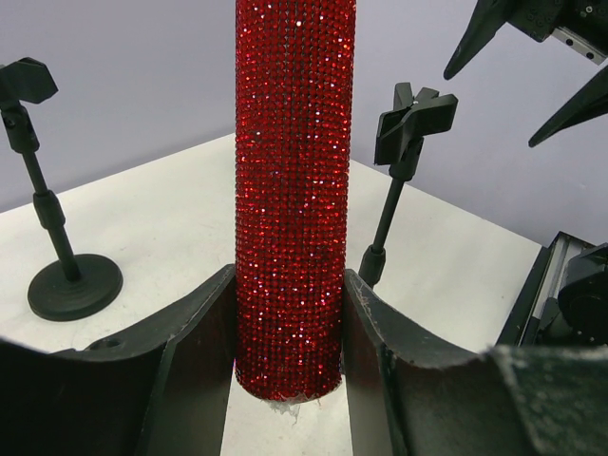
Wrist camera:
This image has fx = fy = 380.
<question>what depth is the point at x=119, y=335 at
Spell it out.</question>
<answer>eight centimetres</answer>
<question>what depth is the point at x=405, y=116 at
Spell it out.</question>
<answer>twenty-six centimetres</answer>
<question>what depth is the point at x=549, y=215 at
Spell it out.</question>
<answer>seventy-one centimetres</answer>
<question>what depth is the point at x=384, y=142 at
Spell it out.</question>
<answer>twenty-six centimetres</answer>
